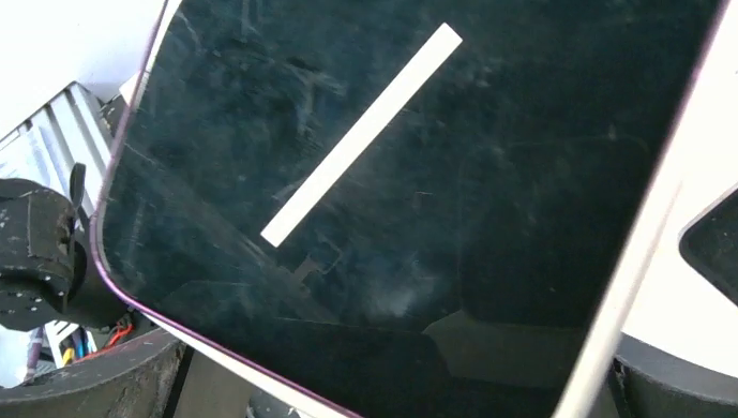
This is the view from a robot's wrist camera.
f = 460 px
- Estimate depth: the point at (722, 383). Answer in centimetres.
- It's about 6.8 cm away.
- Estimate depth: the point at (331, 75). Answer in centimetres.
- It's about 6.1 cm away.
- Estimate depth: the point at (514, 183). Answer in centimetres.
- It's about 5.4 cm away.
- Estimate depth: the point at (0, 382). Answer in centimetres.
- It's about 43.6 cm away.
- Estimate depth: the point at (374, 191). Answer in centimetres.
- It's about 5.9 cm away.
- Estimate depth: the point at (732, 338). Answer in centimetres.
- It's about 25.3 cm away.
